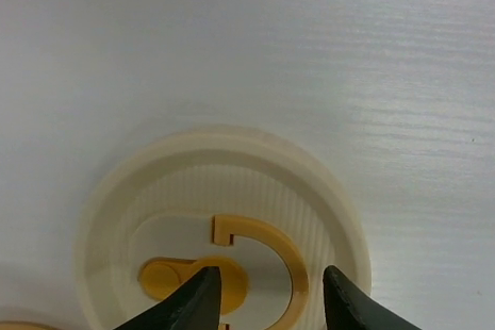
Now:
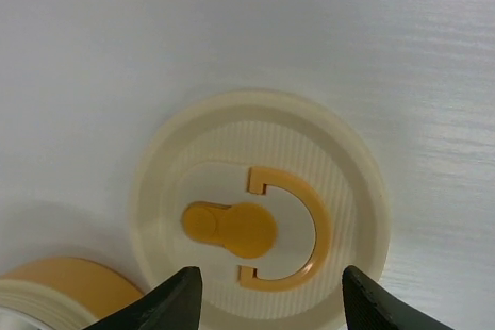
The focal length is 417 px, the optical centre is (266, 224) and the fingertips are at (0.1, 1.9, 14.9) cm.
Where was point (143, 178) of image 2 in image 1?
[88, 235]
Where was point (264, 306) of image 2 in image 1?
out of view
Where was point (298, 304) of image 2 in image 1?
out of view
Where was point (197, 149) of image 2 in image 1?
[150, 199]
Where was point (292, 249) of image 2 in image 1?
[267, 301]
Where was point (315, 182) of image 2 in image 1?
[288, 228]
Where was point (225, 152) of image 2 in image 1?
[183, 201]
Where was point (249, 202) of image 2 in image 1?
[216, 255]
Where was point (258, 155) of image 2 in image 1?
[221, 203]
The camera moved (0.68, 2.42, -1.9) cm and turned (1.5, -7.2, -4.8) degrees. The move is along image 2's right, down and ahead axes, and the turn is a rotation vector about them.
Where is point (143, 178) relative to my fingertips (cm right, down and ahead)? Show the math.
Match in image 1: (88, 235)
Lens distortion: small
With the camera's turn undone = (88, 235) rotated by (-1.5, 7.2, 4.8) degrees = (146, 233)
Parallax in y = 233 - 178 = 55 px
Pixels from centre = 233 - 224 = 9 px
Depth = (focal length × move down - pixels from centre × move ahead) / parallax = (417 × 2.42 - 9 × (-1.9)) / 55 = (1009.14 - (-17.1)) / 55 = 1026.24 / 55 = 18.7 cm
Right of the camera = (x - centre x) × depth / focal length = (143 - 266) × 18.7 / 417 = -5.5 cm
Down from the camera = (y - centre y) × depth / focal length = (178 - 224) × 18.7 / 417 = -2.1 cm
From the fingertips = (right, down, depth) - fingertips = (-5.5, -2.1, 18.7) - (0.1, 1.9, 14.9) = (-5.6, -4.0, 3.8) cm
Between the fingers? no
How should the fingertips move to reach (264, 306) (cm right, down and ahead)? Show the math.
Match in image 1: out of view, so can't triangulate
Depth by eye ≈ 19.3 cm
Right of the camera = (x - centre x) × depth / focal length = (264 - 266) × 19.3 / 417 = -0.1 cm
Down from the camera = (y - centre y) × depth / focal length = (306 - 224) × 19.3 / 417 = 3.8 cm
From the fingertips = (right, down, depth) - fingertips = (-0.1, 3.8, 19.3) - (0.1, 1.9, 14.9) = (-0.2, 1.9, 4.4) cm
Between the fingers? no
